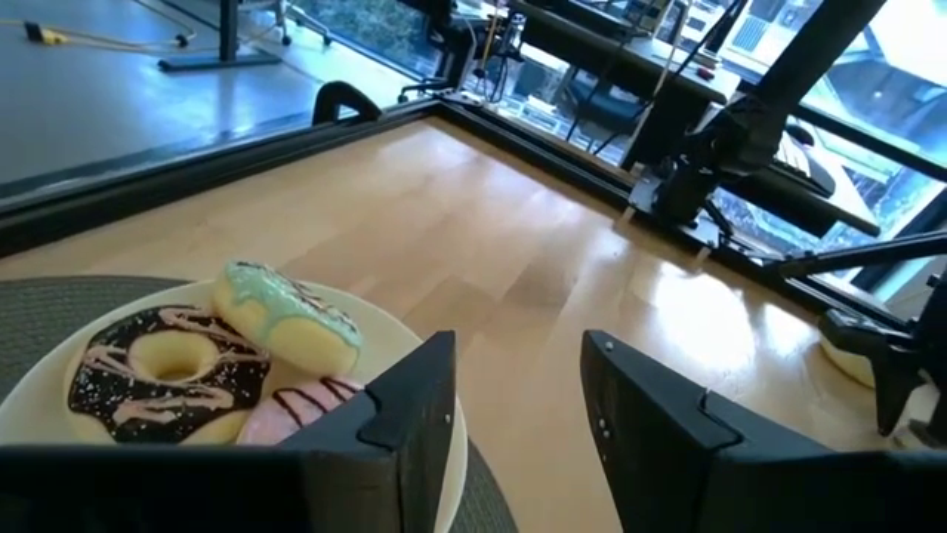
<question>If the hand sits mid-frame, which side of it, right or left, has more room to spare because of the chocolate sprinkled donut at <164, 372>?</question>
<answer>right</answer>
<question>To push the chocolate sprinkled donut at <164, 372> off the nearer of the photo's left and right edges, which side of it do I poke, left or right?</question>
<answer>right</answer>
